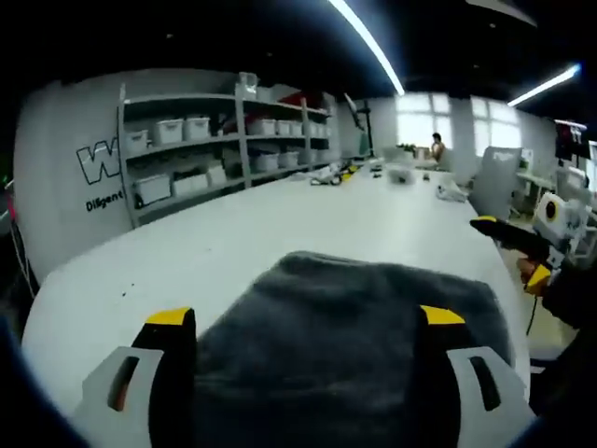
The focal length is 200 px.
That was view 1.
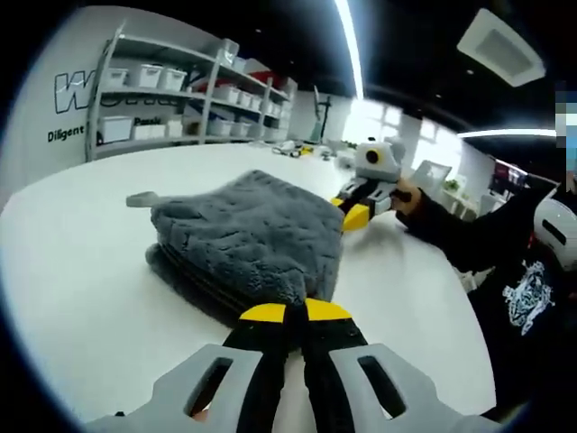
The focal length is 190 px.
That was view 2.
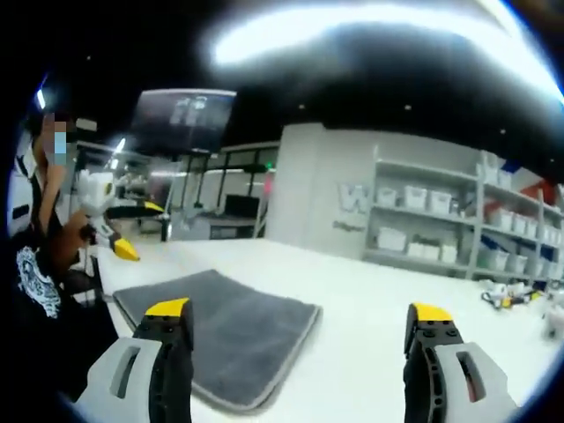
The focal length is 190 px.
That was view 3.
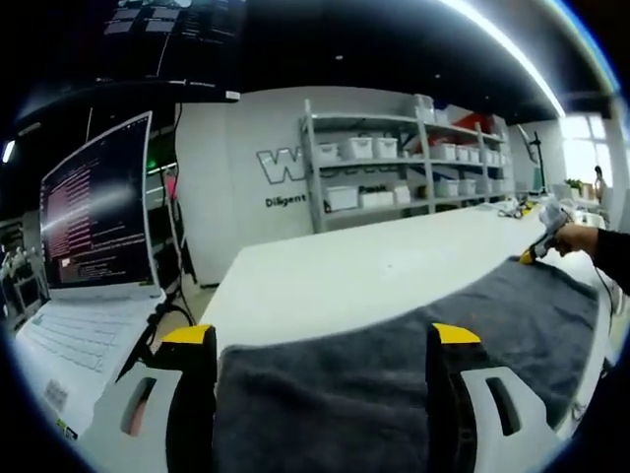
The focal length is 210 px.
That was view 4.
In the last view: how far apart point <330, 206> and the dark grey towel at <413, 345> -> Approximately 2242 millimeters
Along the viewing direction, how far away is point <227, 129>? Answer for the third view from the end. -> Approximately 2860 millimeters
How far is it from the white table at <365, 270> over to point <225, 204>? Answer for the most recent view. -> Approximately 2190 millimeters
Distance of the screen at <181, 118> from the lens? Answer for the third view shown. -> Approximately 692 millimeters
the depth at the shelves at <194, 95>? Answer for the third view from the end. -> Approximately 1802 millimeters
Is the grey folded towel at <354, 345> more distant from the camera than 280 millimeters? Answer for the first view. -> No
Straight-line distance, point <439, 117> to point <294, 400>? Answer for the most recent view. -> Approximately 3421 millimeters
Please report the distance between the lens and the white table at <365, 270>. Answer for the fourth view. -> Approximately 537 millimeters
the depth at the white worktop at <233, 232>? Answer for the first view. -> Approximately 501 millimeters
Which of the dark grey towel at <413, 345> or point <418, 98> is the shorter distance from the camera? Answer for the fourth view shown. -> The dark grey towel at <413, 345>
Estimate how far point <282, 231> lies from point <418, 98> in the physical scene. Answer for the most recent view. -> Approximately 2672 millimeters
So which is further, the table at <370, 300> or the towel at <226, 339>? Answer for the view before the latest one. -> The table
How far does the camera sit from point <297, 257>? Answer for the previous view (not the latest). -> Approximately 975 millimeters
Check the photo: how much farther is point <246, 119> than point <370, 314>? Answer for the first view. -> Approximately 2756 millimeters
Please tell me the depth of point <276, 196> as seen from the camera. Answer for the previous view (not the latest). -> Approximately 3095 millimeters
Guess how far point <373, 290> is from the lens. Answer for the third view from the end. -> Approximately 192 millimeters
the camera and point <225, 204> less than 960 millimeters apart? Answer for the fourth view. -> No
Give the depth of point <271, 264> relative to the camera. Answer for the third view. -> Approximately 759 millimeters
